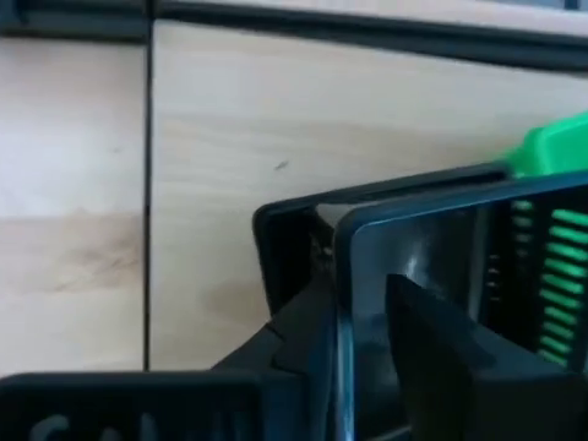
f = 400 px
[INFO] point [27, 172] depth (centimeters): 22.7
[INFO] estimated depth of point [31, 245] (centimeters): 23.0
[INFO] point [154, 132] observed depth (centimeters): 19.9
